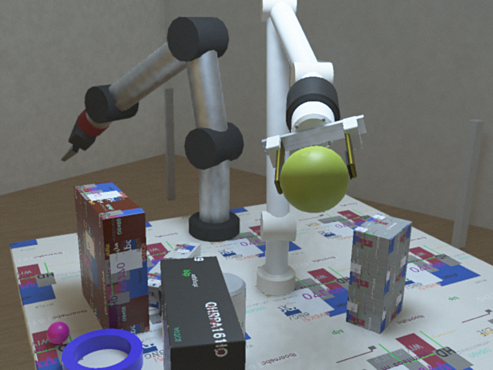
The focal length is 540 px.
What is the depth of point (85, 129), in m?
1.335
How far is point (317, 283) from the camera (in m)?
0.986
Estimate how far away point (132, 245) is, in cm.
77.3
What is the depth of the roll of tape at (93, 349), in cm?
72.7
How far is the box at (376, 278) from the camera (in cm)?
84.3
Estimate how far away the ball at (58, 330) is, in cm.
73.6
